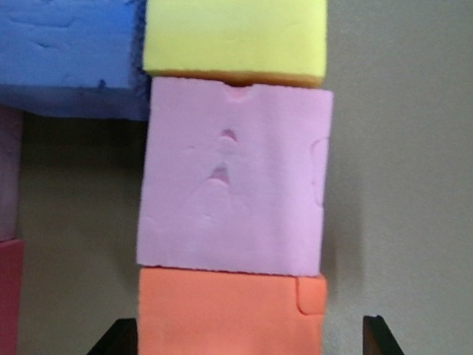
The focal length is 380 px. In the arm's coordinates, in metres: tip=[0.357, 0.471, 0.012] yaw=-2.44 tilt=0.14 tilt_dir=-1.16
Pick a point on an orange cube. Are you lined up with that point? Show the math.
Orange cube: at (230, 344)
Spot straight below the gripper: (251, 321)
Gap right in the image ≈ -0.006 m
Gap up in the image ≈ 0.007 m, after correcting for the viewing angle (in raw pixels, the point is below the landing spot)
Image right, in the arm's axes = (cos(yaw), sin(yaw)) = (cos(-2.44), sin(-2.44)) = (-0.764, -0.645)
Image up, in the arm's axes = (-sin(yaw), cos(yaw)) = (0.645, -0.764)
Move = gap right × image right + gap up × image up = -0.006 × (-0.764, -0.645) + 0.007 × (0.645, -0.764) = (0.009, -0.001) m
New position = tip + move = (0.357, 0.471) + (0.009, -0.001) = (0.366, 0.470) m
Length of the move = √(0.009² + (-0.001)²) = 0.009 m
Lined up (within 0.02 m)? 0.009 < 0.02, so yes
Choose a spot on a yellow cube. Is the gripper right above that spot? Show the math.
Yellow cube: at (236, 9)
Spot straight below the gripper: (251, 321)
Gap right in the image ≈ -0.003 m
Gap up in the image ≈ 0.115 m
Image right, in the arm's axes = (cos(yaw), sin(yaw)) = (cos(-2.44), sin(-2.44)) = (-0.764, -0.645)
Image up, in the arm's axes = (-sin(yaw), cos(yaw)) = (0.645, -0.764)
Move = gap right × image right + gap up × image up = -0.003 × (-0.764, -0.645) + 0.115 × (0.645, -0.764) = (0.076, -0.086) m
New position = tip + move = (0.357, 0.471) + (0.076, -0.086) = (0.433, 0.385) m
Length of the move = √(0.076² + (-0.086)²) = 0.115 m
Lined up (within 0.02 m)? 0.115 ≥ 0.02, so no
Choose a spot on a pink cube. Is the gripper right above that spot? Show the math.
Pink cube: at (233, 180)
Spot straight below the gripper: (251, 321)
Gap right in the image ≈ -0.004 m
Gap up in the image ≈ 0.059 m
Image right, in the arm's axes = (cos(yaw), sin(yaw)) = (cos(-2.44), sin(-2.44)) = (-0.764, -0.645)
Image up, in the arm's axes = (-sin(yaw), cos(yaw)) = (0.645, -0.764)
Move = gap right × image right + gap up × image up = -0.004 × (-0.764, -0.645) + 0.059 × (0.645, -0.764) = (0.041, -0.042) m
New position = tip + move = (0.357, 0.471) + (0.041, -0.042) = (0.398, 0.429) m
Length of the move = √(0.041² + (-0.042)²) = 0.059 m
Lined up (within 0.02 m)? 0.059 ≥ 0.02, so no
